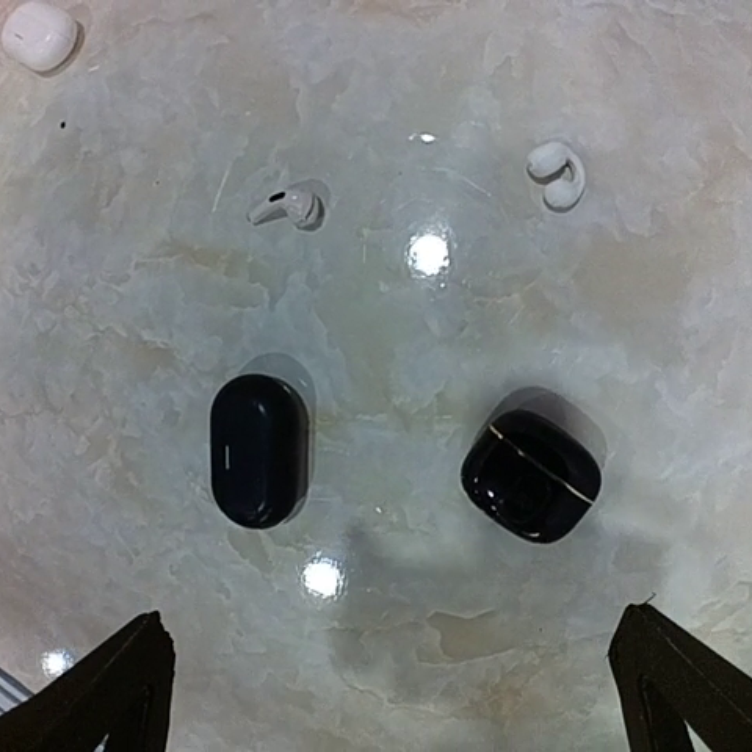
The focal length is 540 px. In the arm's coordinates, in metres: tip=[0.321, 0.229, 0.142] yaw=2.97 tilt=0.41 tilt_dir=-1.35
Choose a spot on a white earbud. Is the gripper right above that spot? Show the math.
White earbud: at (553, 163)
Going straight down, the gripper lands at: (442, 480)
Error right in the picture ≈ 0.049 m
Error up in the picture ≈ 0.129 m
Picture right, in the arm's axes = (cos(yaw), sin(yaw)) = (cos(2.97), sin(2.97)) = (-0.985, 0.171)
Picture up, in the arm's axes = (-sin(yaw), cos(yaw)) = (-0.171, -0.985)
Move = error right * picture right + error up * picture up = 0.049 * (-0.985, 0.171) + 0.129 * (-0.171, -0.985) = (-0.070, -0.119) m
Goal = tip + move = (0.321, 0.229) + (-0.070, -0.119) = (0.251, 0.110) m
Distance to move = sqrt((-0.070)^2 + (-0.119)^2) = 0.138 m
Lined up (within 0.02 m)? 0.138 >= 0.02, so no
